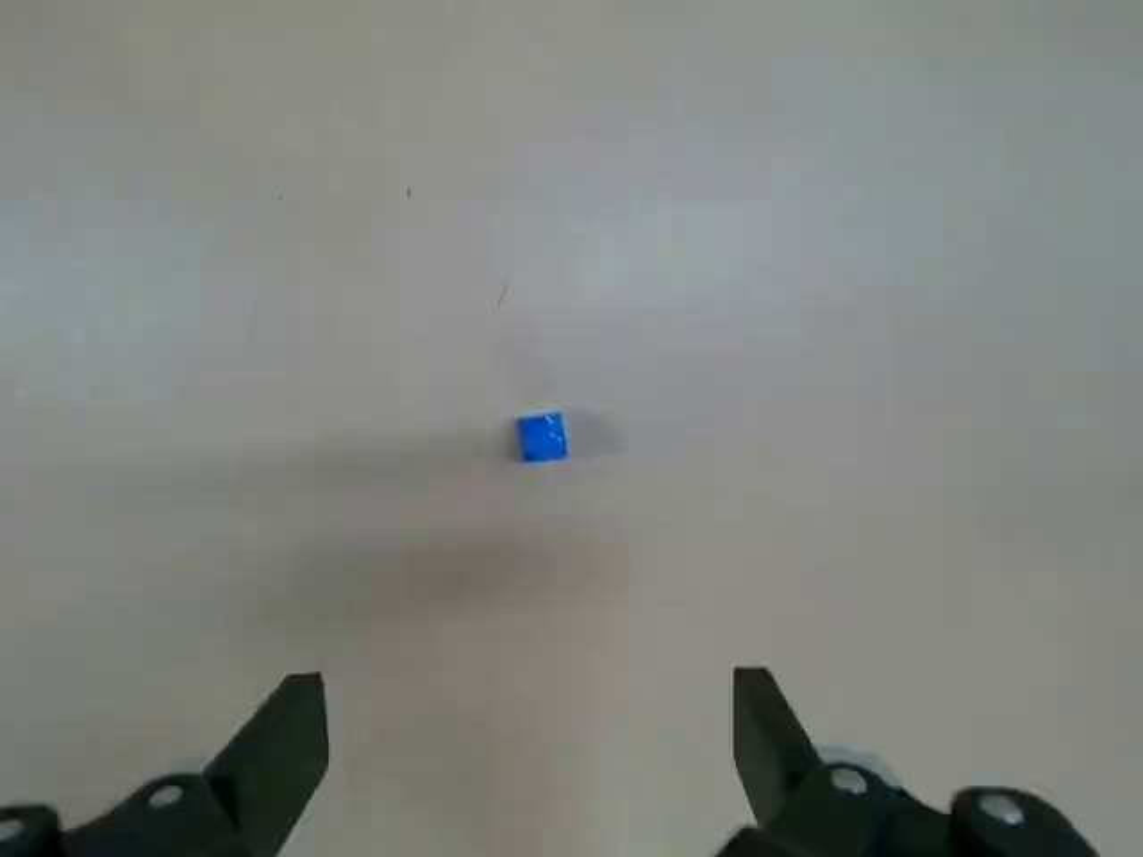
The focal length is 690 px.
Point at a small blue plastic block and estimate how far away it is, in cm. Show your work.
Location: (542, 429)
Edges: (539, 415), (545, 461)
Apparent size = sqrt((545 - 539)^2 + (461 - 415)^2) = 46 px
True size ≈ 3.3 cm
Depth = focal length * true size / apparent size = 690 * 3.3 / 46 = 49.5 cm
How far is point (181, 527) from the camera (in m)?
0.524
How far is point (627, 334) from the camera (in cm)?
51.0
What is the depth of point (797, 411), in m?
0.518
